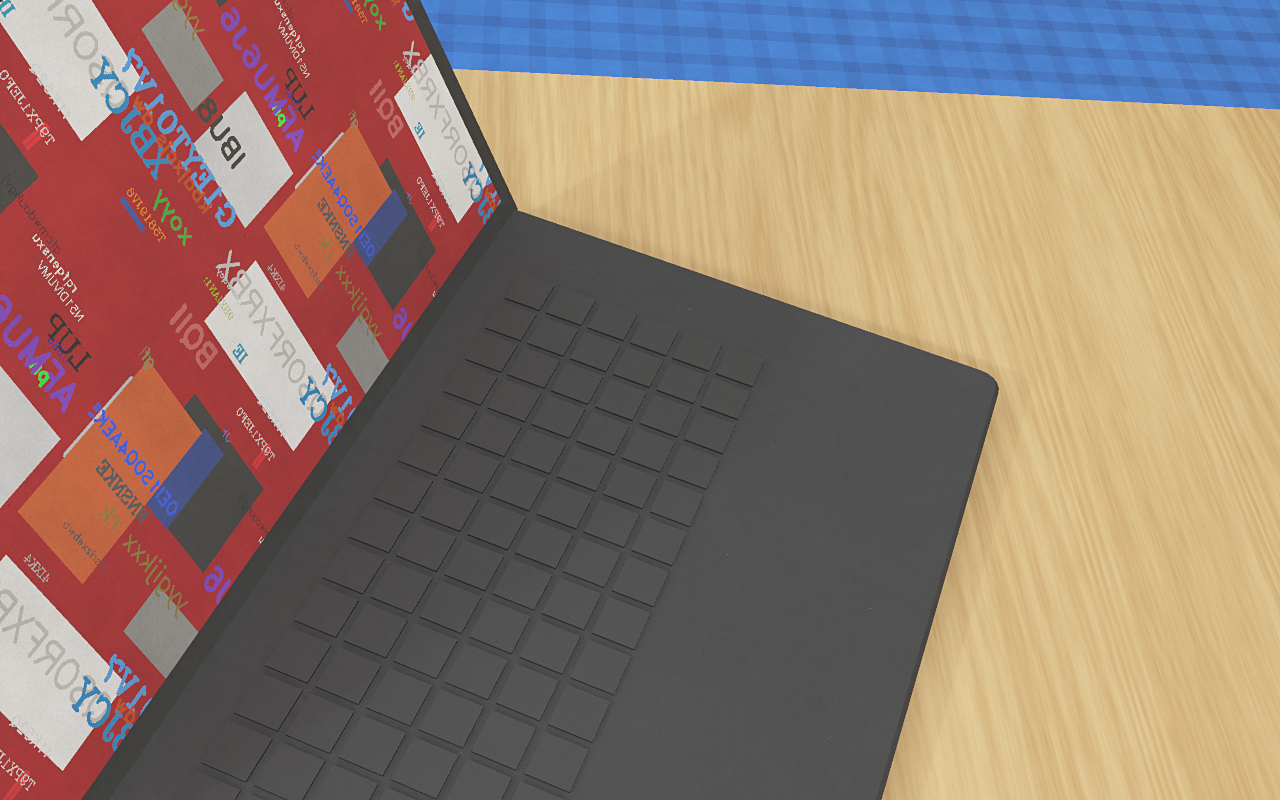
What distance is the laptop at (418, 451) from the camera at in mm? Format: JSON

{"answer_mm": 524}

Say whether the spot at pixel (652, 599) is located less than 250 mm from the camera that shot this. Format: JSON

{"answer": false}

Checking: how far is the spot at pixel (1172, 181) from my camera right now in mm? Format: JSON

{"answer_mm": 695}

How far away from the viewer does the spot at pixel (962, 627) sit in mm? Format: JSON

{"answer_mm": 513}

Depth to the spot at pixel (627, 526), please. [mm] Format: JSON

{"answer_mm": 512}

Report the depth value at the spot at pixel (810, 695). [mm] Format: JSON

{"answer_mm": 475}

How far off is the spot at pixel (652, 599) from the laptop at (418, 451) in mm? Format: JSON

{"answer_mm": 107}

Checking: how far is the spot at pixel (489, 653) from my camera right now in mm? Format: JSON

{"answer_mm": 472}

